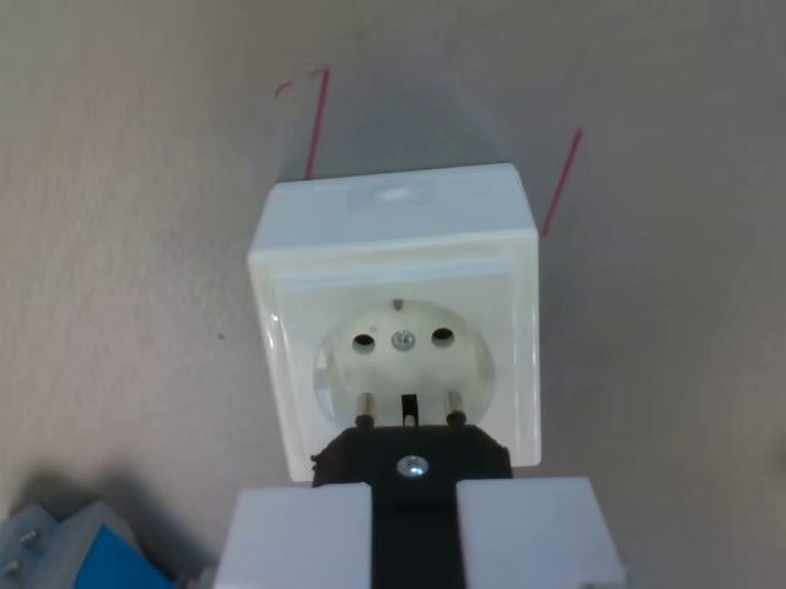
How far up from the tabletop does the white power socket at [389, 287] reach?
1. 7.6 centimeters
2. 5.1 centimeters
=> 2.
